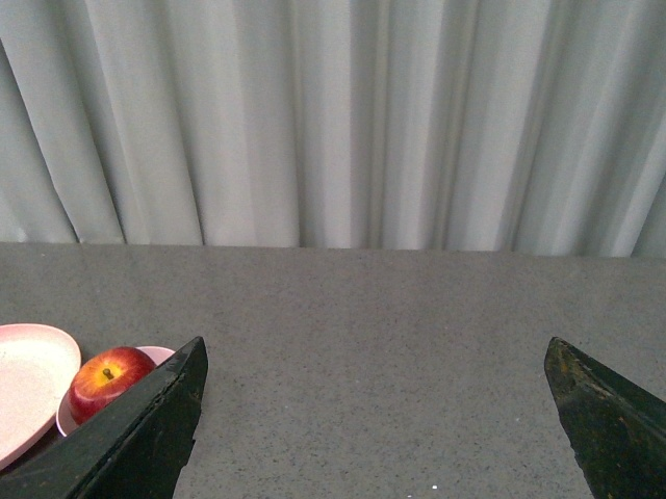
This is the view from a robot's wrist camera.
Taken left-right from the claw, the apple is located 8.0 inches to the left.
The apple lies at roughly 14.2 inches from the camera.
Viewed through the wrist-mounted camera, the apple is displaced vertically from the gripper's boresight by 7.9 inches down.
